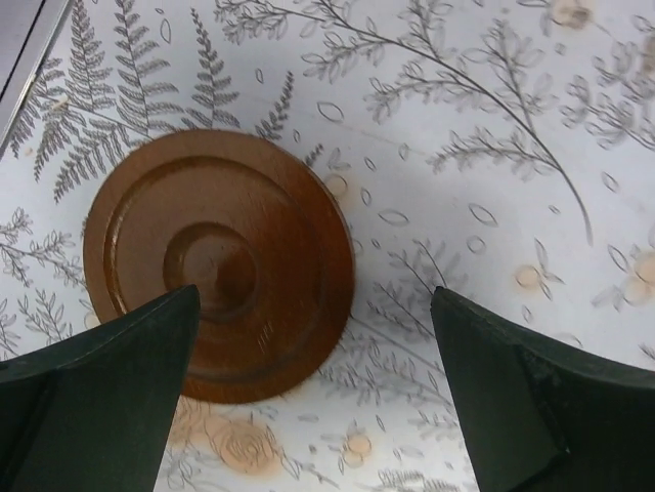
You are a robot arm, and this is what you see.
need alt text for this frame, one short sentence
A round brown disc with concentric grooves sits between two dark gripper fingers.
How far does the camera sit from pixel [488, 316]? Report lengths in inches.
4.4
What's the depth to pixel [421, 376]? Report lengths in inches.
6.3
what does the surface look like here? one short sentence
It's a white surface printed with grey ferns, leafy sprigs and pale orange flowers.
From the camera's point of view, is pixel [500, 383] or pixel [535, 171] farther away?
pixel [535, 171]
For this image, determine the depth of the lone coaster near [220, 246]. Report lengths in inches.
6.1
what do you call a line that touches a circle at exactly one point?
a tangent
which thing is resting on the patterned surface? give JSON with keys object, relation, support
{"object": "round brown disc", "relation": "on", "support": "patterned white surface"}
